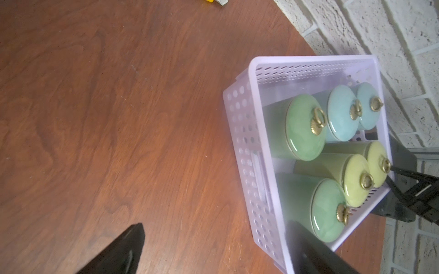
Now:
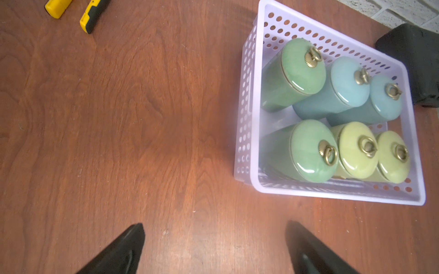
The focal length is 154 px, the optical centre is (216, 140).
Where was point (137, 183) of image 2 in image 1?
out of view
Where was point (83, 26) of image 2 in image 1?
out of view
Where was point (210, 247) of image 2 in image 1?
out of view
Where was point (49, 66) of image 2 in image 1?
out of view
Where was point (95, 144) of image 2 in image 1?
out of view
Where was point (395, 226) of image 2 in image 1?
out of view
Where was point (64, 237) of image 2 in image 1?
out of view
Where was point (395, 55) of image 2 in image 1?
hidden
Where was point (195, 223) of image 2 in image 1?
out of view
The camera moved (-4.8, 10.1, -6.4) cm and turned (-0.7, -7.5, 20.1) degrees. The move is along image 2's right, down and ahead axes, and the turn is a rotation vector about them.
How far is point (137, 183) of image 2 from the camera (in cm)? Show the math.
Same point in image 1: out of view, so can't triangulate
Estimated depth ≈ 21.0 cm
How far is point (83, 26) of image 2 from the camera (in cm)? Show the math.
Same point in image 1: out of view, so can't triangulate
Estimated depth ≈ 20.7 cm
